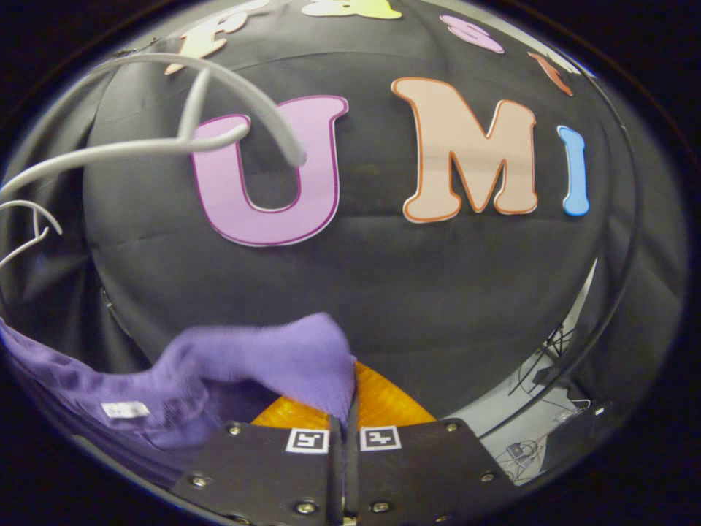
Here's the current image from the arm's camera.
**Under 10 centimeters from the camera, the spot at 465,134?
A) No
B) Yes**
A) No

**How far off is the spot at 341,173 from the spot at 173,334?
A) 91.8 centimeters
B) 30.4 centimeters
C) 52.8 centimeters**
C) 52.8 centimeters

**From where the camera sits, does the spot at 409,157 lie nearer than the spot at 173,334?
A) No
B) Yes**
B) Yes

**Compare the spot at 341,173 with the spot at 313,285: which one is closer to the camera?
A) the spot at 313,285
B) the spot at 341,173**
B) the spot at 341,173

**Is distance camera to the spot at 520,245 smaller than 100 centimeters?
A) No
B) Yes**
B) Yes

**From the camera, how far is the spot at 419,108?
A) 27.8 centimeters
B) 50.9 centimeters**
A) 27.8 centimeters

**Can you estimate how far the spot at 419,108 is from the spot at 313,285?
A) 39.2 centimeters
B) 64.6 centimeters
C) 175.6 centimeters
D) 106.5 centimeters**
A) 39.2 centimeters

